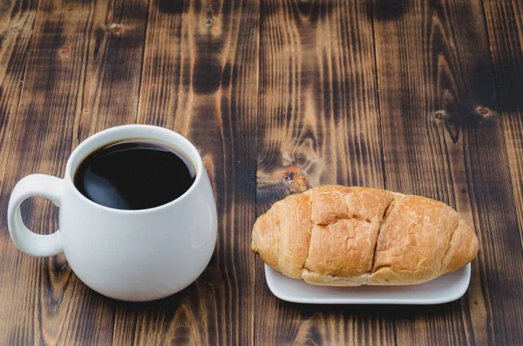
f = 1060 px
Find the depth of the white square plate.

0.665 meters

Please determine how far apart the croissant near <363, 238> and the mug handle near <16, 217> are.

0.214 meters

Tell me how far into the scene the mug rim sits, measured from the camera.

0.654 meters

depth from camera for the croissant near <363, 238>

0.644 meters

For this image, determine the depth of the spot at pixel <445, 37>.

0.846 meters

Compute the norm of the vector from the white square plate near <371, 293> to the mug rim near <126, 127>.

0.184 meters

